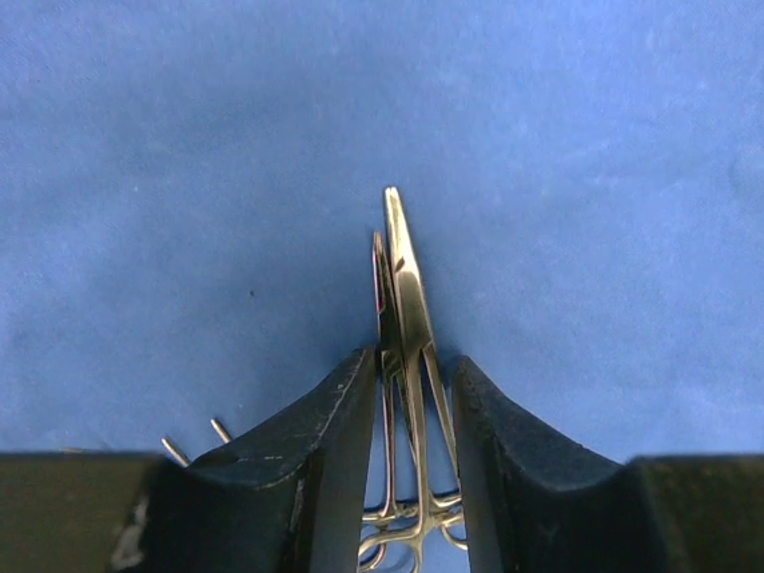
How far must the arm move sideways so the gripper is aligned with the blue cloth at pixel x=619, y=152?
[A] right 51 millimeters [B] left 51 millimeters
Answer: A
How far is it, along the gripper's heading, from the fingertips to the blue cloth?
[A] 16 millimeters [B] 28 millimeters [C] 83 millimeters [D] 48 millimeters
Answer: B
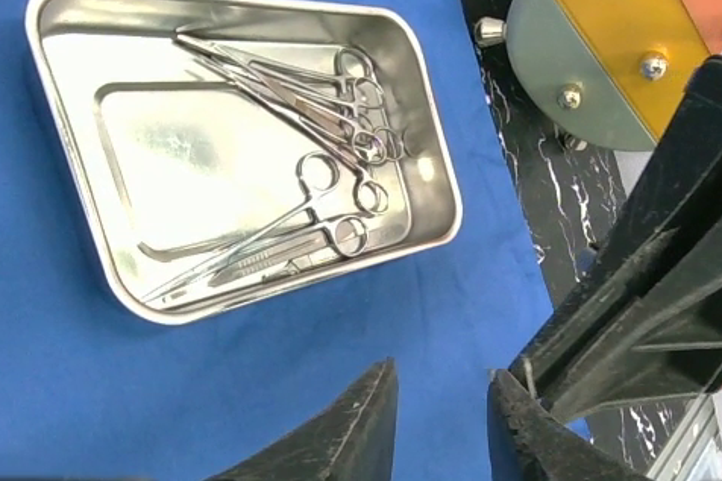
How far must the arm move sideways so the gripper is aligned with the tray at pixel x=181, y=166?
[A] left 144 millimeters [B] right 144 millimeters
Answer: A
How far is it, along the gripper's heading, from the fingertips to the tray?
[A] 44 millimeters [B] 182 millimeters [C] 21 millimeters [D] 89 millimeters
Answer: B
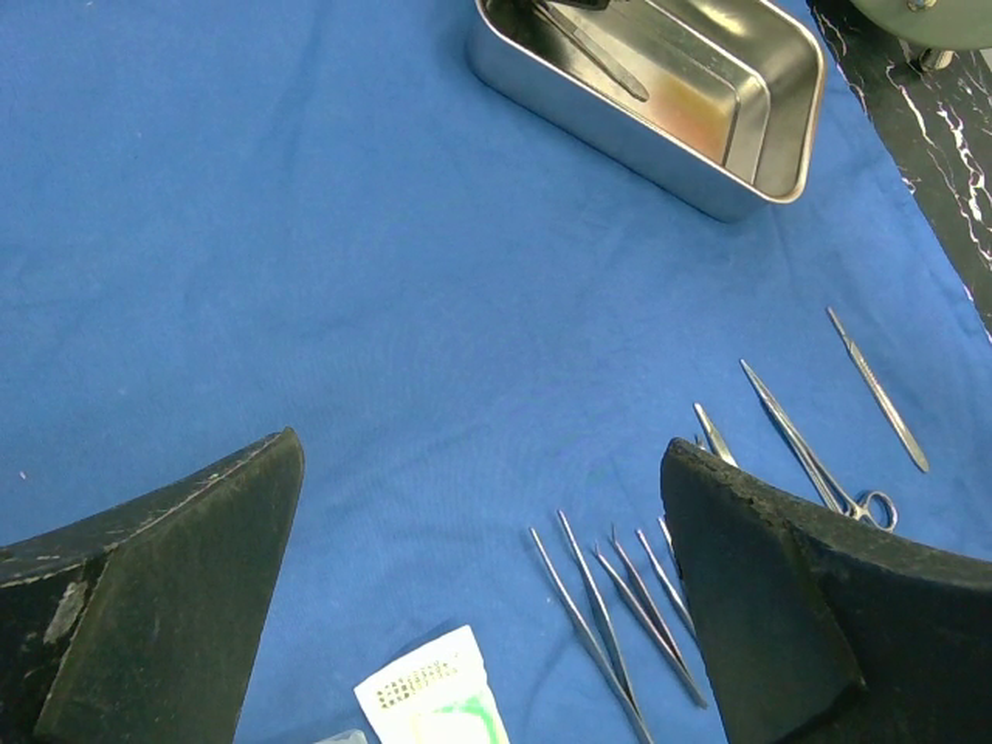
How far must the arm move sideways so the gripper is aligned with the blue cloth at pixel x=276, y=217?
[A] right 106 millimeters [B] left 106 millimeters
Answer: B
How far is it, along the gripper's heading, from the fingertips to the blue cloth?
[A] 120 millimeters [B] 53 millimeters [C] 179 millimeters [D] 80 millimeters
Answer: C
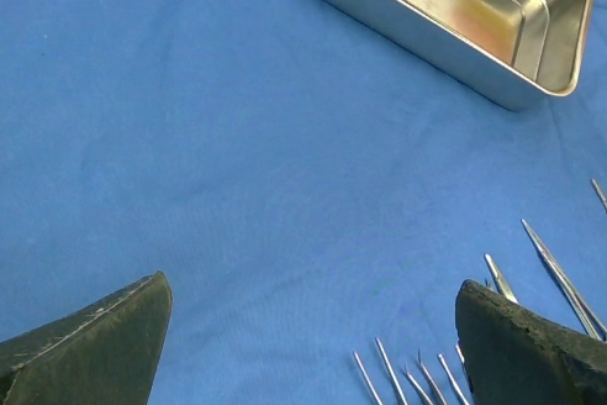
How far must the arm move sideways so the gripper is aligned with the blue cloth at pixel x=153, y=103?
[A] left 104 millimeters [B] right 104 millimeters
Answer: A
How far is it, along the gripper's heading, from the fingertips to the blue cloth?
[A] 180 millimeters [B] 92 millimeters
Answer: A
